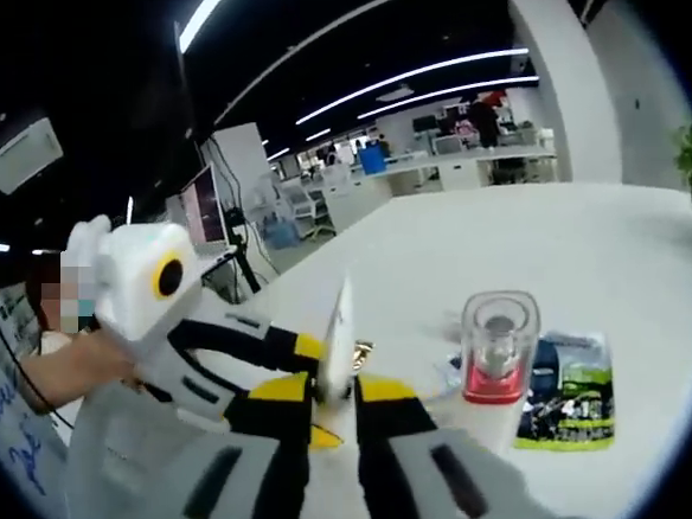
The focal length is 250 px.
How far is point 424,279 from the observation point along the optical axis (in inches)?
18.07

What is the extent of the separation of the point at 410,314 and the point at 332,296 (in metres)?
0.187

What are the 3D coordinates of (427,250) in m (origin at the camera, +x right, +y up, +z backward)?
(0.191, 0.021, -0.565)

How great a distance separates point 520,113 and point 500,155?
340.7 centimetres

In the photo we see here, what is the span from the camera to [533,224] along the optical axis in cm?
49.5

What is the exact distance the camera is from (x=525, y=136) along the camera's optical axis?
2.484 m

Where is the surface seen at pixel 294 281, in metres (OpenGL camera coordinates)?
(-0.135, -0.058, -0.644)

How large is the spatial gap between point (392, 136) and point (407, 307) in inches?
219.92

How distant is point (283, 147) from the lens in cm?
525.2

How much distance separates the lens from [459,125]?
3.955 m

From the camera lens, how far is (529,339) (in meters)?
0.086

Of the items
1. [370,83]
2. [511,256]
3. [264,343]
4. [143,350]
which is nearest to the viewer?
[143,350]

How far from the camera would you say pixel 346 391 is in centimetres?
11.6

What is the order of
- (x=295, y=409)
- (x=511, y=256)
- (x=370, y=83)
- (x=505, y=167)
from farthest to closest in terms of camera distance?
(x=370, y=83), (x=505, y=167), (x=511, y=256), (x=295, y=409)

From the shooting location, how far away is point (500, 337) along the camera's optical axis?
91mm

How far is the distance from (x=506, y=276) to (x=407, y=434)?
400 mm

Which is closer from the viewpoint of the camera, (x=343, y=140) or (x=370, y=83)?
(x=370, y=83)

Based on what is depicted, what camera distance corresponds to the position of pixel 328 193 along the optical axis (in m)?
3.086

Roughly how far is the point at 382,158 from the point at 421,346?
2.926 m

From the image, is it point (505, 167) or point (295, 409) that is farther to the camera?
point (505, 167)

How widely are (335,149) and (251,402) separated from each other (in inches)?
224.38

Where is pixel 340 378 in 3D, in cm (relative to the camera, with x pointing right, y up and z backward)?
(-0.2, -5.8, -11.2)

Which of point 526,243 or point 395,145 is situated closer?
point 526,243
